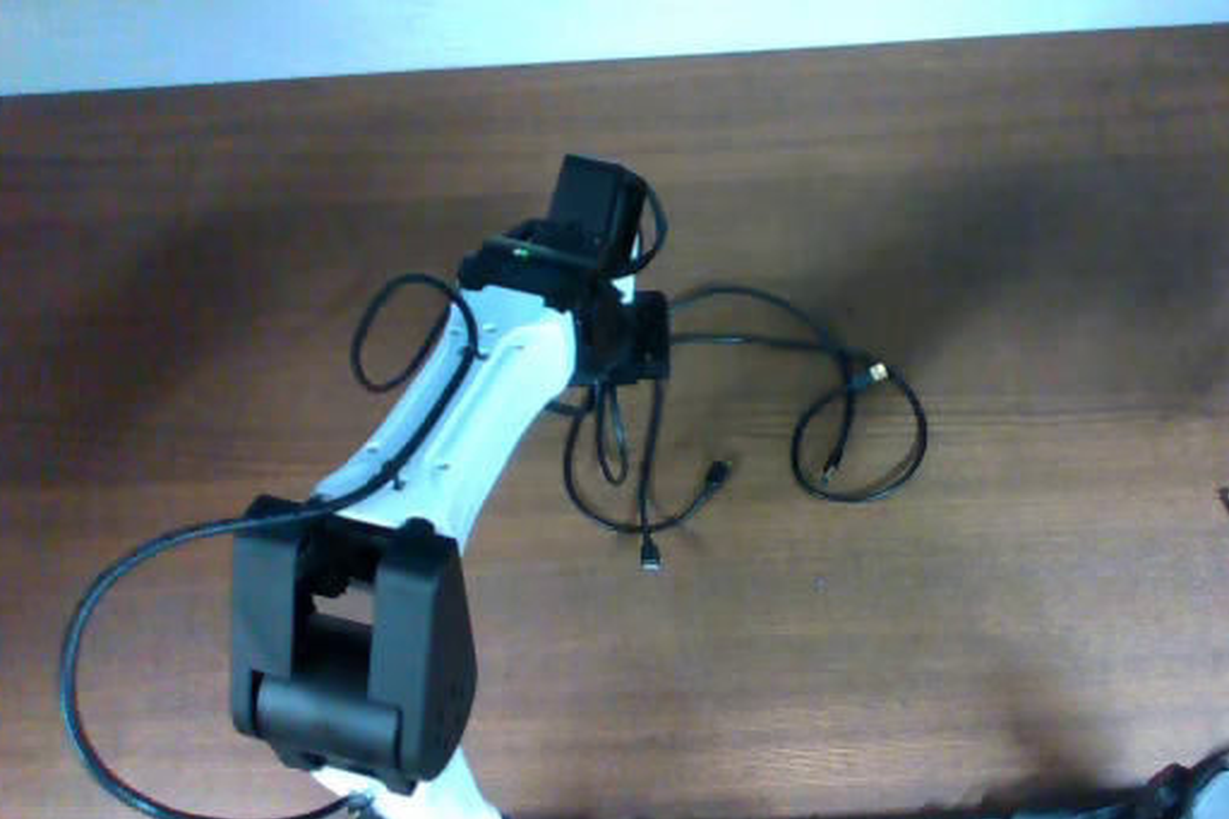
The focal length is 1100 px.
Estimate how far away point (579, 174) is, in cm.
68.3
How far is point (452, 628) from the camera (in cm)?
48.2
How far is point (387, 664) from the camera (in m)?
0.47
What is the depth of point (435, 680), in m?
0.47
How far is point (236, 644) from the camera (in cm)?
47.6
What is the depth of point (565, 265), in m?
0.62
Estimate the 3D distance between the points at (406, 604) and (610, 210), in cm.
32.0
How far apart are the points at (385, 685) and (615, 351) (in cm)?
33.0
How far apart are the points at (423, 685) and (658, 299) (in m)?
0.40
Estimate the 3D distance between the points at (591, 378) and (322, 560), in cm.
32.4
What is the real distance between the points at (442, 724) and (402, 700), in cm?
3.3
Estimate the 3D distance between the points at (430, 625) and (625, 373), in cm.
36.5
